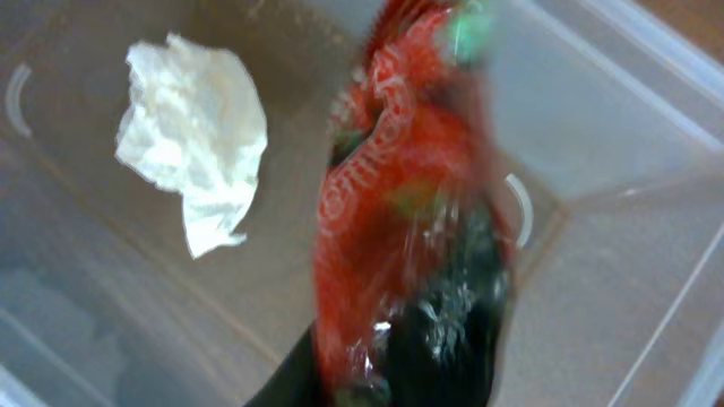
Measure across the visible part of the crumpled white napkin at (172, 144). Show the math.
Actual span ≈ 7.1 cm
Edges: (115, 137), (261, 155)
Span in the image = √((261 − 115)² + (155 − 137)²) = 147 px
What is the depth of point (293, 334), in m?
0.18
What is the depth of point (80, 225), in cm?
19.2
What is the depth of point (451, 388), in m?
0.06
